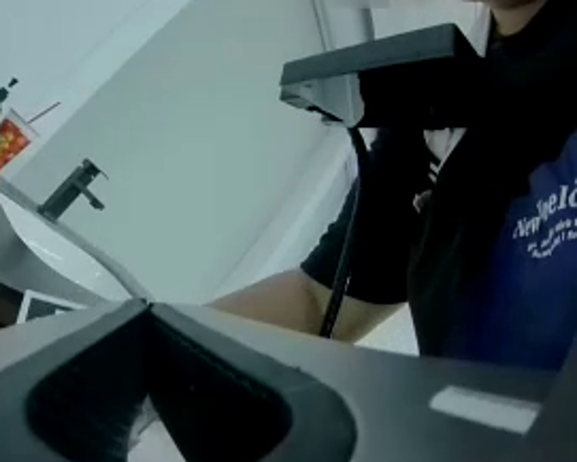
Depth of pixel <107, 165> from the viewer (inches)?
37.6 in.
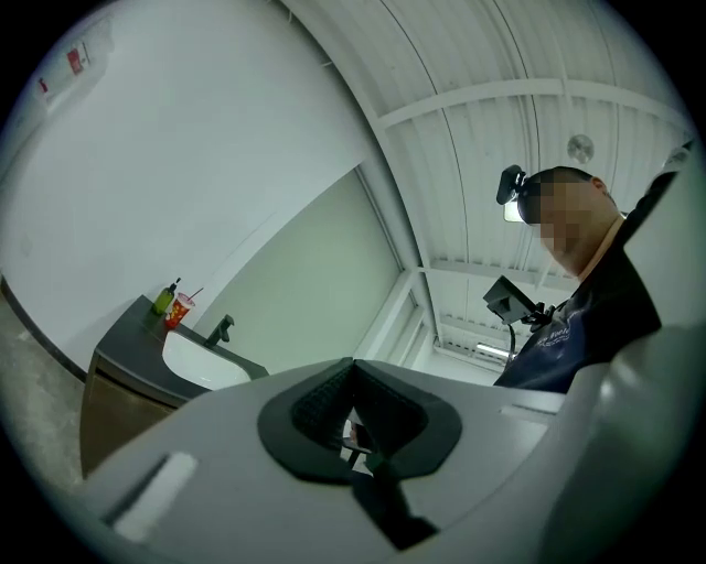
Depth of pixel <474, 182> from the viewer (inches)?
46.7 in.
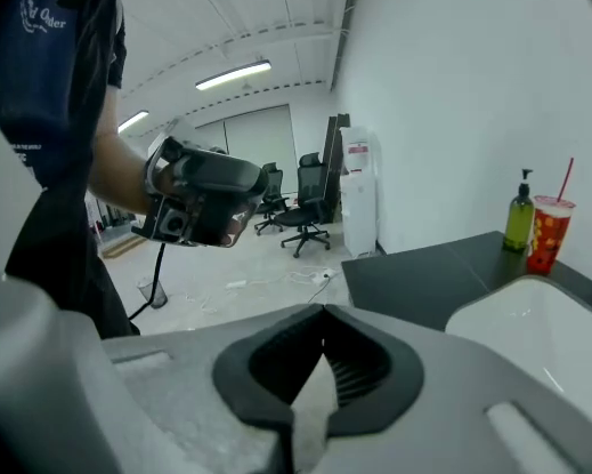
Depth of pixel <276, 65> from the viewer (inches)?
83.1 in.
